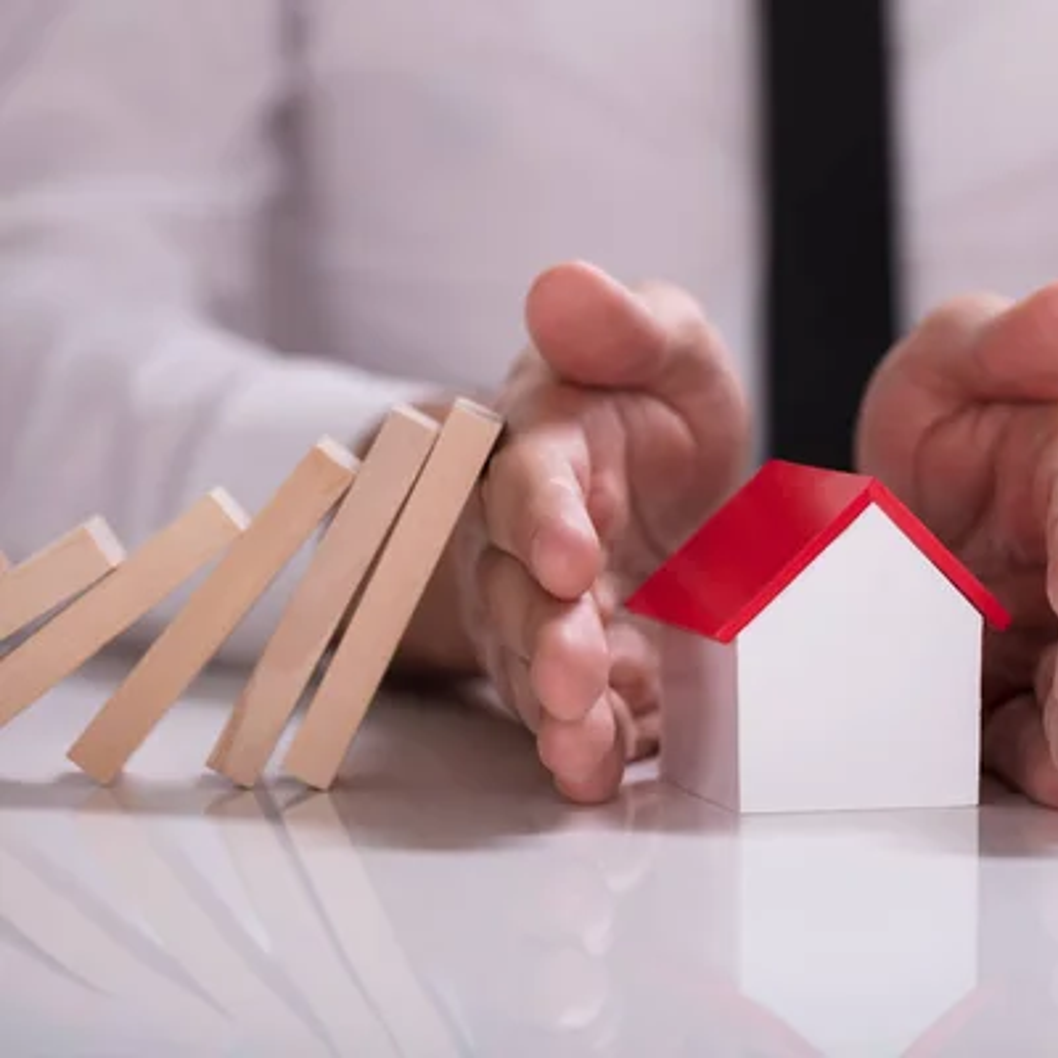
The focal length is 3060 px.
Q1. Is the width of the model house at (818,651) above 100 mm? Answer yes or no.
A1. no

